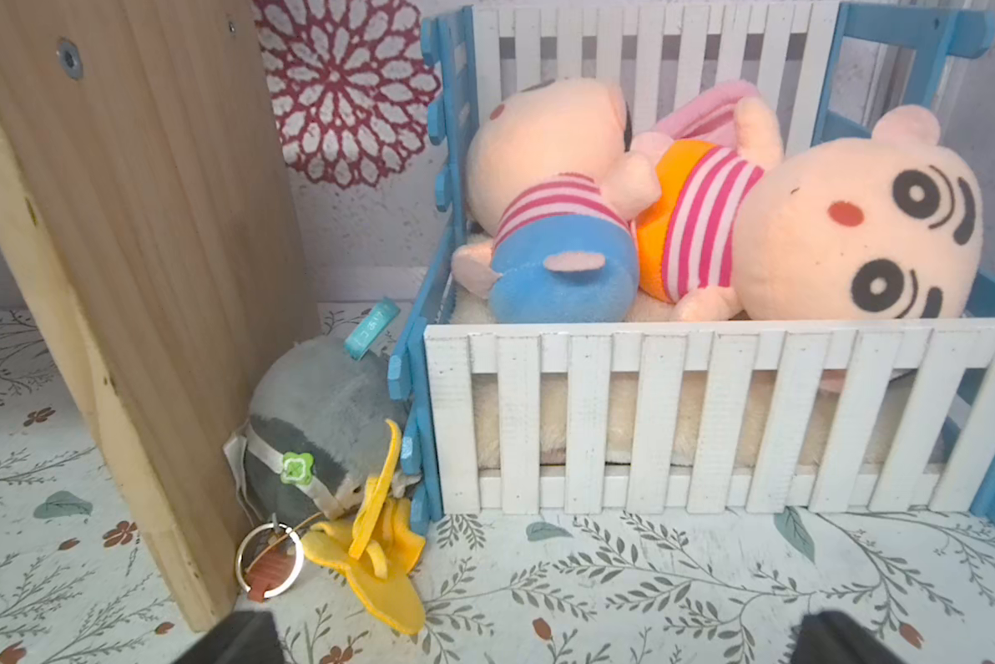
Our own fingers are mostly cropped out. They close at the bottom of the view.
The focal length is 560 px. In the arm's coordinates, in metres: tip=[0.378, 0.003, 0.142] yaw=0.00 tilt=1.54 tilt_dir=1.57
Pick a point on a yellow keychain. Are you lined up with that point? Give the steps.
Yellow keychain: pixel (373, 550)
Where the gripper would land, going straight down: below the image
Error right in the image ≈ -0.070 m
Error up in the image ≈ 0.106 m
Image right, in the arm's axes = (cos(yaw), sin(yaw)) = (cos(0.00), sin(0.00)) = (1.000, 0.000)
Image up, in the arm's axes = (-sin(yaw), cos(yaw)) = (0.000, 1.000)
Move = error right × image right + error up × image up = -0.070 × (1.000, 0.000) + 0.106 × (0.000, 1.000) = (-0.070, 0.106) m
Target = tip + move = (0.378, 0.003) + (-0.070, 0.106) = (0.308, 0.109) m
Distance to move = √((-0.070)² + 0.106²) = 0.127 m
Lined up (within 0.02 m)? 0.127 ≥ 0.02, so no
